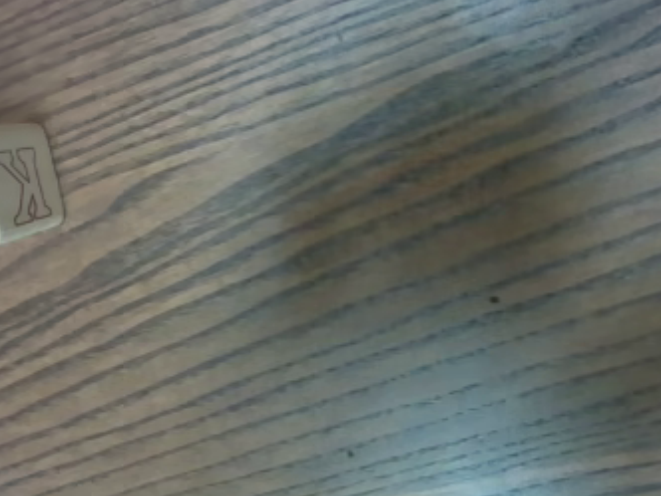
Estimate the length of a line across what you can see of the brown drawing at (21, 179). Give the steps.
Real size ≈ 1.8 cm
Endpoints: (14, 151), (32, 219)
Size in the image = √((32 - 14)² + (219 - 151)²) = 70 px
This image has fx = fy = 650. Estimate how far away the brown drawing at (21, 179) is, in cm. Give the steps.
Depth = focal length · real size / size in the image = 650 · 1.8 / 70 = 16.7 cm
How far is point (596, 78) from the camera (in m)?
0.162
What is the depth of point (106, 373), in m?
0.210
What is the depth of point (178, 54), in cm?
17.3
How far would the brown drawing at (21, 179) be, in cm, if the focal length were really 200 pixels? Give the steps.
Depth = focal length · real size / size in the image = 200 · 1.8 / 70 = 5.1 cm
